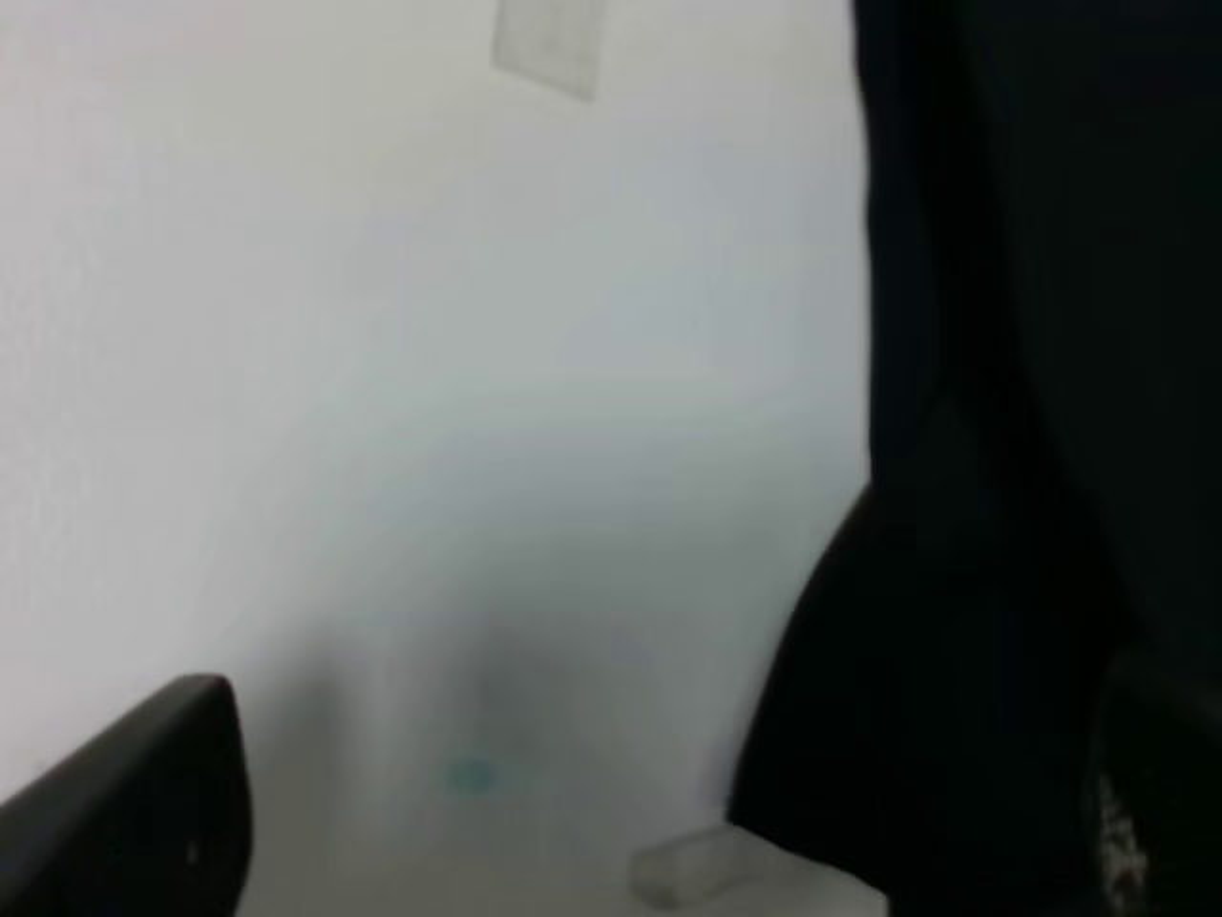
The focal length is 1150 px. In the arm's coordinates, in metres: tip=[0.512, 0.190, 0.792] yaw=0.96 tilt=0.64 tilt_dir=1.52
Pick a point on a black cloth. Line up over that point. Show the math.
Black cloth: pixel (1033, 530)
Where the gripper would land: (411, 633)
Error right in the image ≈ 0.137 m
Error up in the image ≈ 0.007 m
Image right, in the arm's axes = (cos(yaw), sin(yaw)) = (cos(0.96), sin(0.96)) = (0.574, 0.819)
Image up, in the arm's axes = (-sin(yaw), cos(yaw)) = (-0.819, 0.574)
Move = error right * image right + error up * image up = 0.137 * (0.574, 0.819) + 0.007 * (-0.819, 0.574) = (0.073, 0.116) m
Goal = tip + move = (0.512, 0.190) + (0.073, 0.116) = (0.585, 0.306) m
Length of the move = sqrt(0.073^2 + 0.116^2) = 0.137 m
Already lined up (within 0.02 m)? 0.137 >= 0.02, so no
